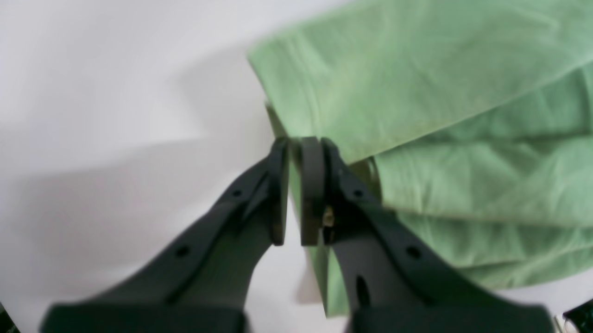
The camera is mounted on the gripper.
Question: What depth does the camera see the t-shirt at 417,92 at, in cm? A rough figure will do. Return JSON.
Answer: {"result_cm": 13}

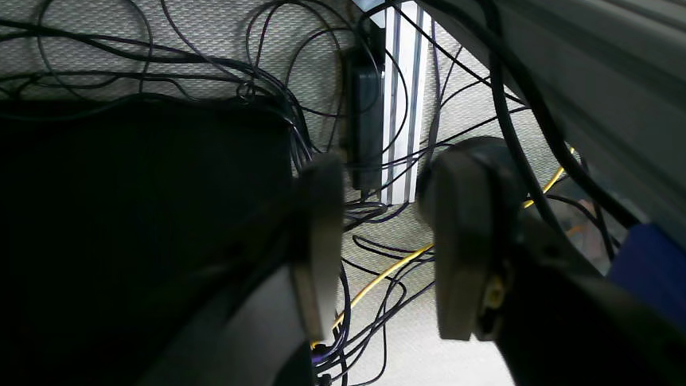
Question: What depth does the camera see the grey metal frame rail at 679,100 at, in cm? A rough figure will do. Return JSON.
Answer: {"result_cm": 14}

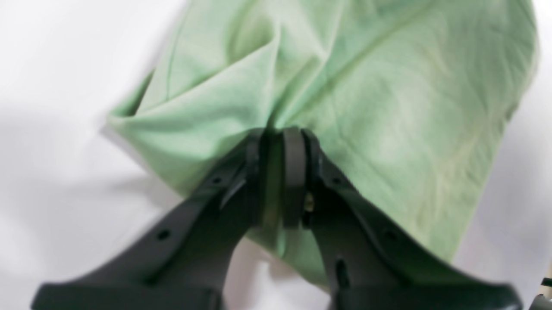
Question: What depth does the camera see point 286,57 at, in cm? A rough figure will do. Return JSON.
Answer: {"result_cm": 11}

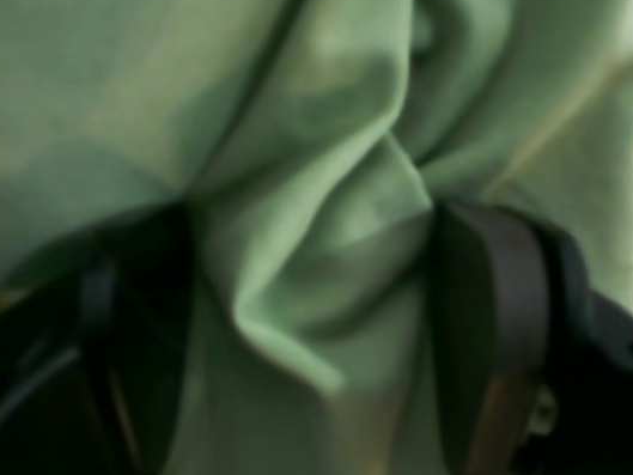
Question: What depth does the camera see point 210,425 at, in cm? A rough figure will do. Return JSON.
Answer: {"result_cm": 11}

